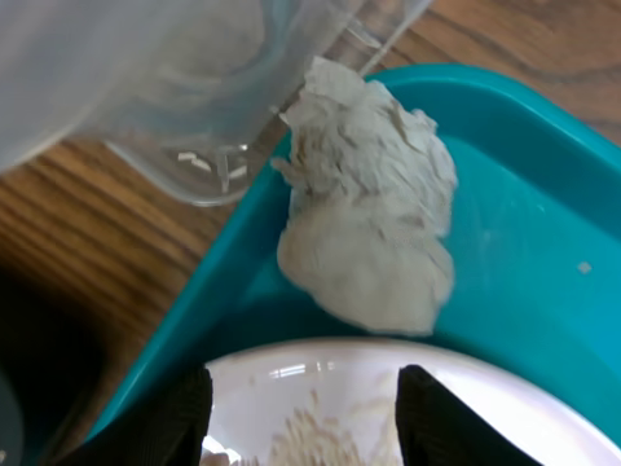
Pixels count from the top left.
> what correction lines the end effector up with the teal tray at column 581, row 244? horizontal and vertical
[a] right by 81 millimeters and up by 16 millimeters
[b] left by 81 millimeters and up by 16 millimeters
a
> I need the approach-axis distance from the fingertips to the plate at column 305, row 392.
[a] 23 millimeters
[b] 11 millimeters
a
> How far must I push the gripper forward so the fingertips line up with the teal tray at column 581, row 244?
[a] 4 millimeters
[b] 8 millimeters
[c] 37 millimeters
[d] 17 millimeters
c
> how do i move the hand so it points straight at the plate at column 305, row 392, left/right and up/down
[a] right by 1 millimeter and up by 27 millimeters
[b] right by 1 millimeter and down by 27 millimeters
b
